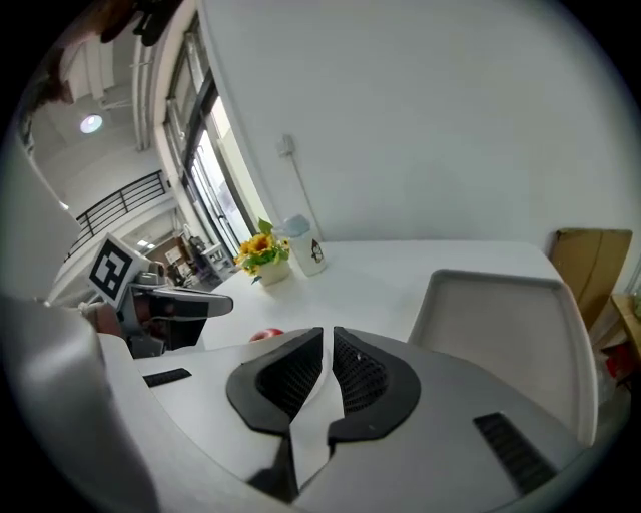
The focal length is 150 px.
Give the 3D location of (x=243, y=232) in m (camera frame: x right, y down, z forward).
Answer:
(-1.237, -0.324, 2.111)

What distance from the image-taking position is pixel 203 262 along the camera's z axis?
304.4cm

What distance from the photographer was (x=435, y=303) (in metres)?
0.208

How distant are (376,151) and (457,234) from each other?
1.410ft

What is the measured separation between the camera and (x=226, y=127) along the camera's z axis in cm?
117.9

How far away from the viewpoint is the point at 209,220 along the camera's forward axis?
2508 millimetres

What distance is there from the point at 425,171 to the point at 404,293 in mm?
426

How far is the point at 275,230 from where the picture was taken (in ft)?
1.403

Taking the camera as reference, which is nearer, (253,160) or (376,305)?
(376,305)

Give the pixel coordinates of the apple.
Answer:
(265, 335)

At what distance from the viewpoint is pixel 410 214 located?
0.529m

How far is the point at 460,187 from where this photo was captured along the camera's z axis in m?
0.380

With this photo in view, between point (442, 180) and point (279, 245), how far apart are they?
58.7 centimetres

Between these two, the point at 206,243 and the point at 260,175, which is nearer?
the point at 260,175

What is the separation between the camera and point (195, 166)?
6.199 ft

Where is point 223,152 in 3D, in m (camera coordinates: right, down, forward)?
(-1.238, -1.237, 1.426)

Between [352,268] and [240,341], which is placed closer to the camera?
[240,341]

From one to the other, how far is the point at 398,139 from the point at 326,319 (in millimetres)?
590
